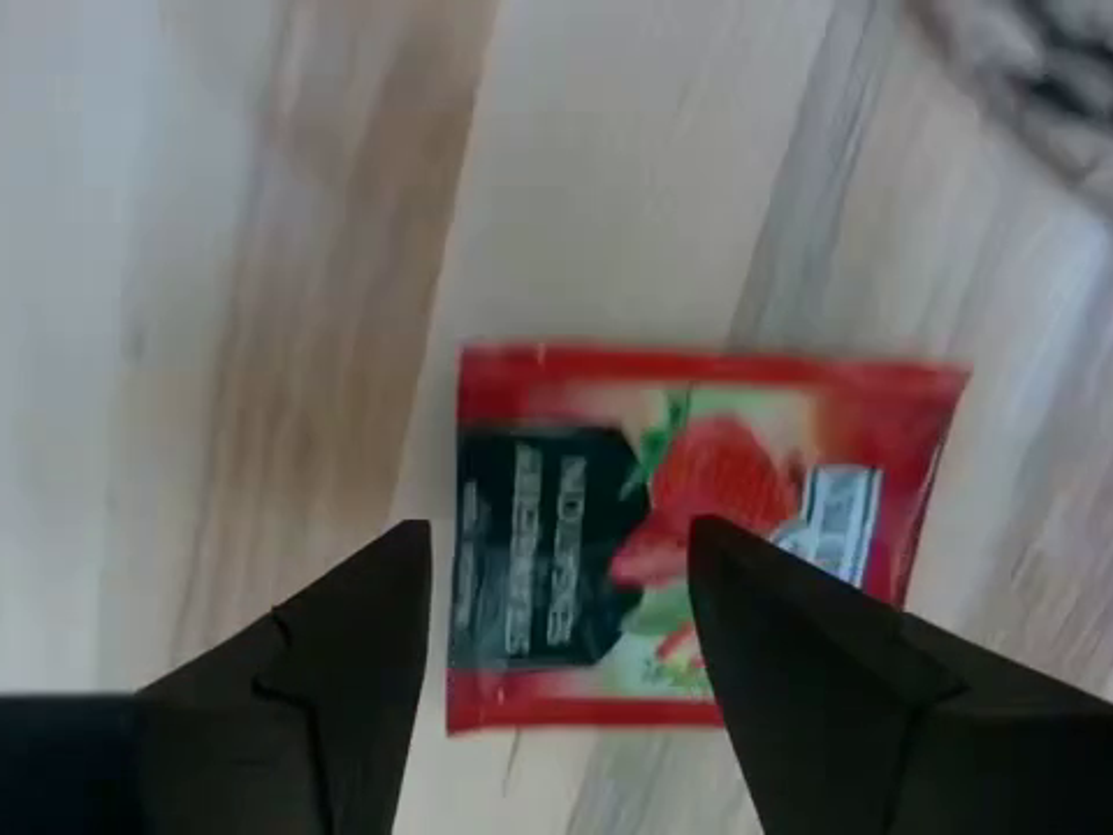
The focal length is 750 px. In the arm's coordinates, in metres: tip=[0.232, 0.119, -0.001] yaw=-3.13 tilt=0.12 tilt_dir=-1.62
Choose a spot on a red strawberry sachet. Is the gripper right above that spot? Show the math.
Red strawberry sachet: pixel (622, 441)
Where the gripper would land: (561, 540)
Gap right in the picture ≈ 0.009 m
Gap up in the picture ≈ 0.015 m
Picture right, in the arm's axes = (cos(yaw), sin(yaw)) = (cos(-3.13), sin(-3.13)) = (-1.000, -0.012)
Picture up, in the arm's axes = (-sin(yaw), cos(yaw)) = (0.012, -1.000)
Move = gap right · picture right + gap up · picture up = 0.009 · (-1.000, -0.012) + 0.015 · (0.012, -1.000) = (-0.009, -0.015) m
Target = tip + move = (0.232, 0.119) + (-0.009, -0.015) = (0.223, 0.104) m
Length of the move = √((-0.009)² + (-0.015)²) = 0.017 m
Lined up (within 0.02 m)? 0.017 < 0.02, so yes
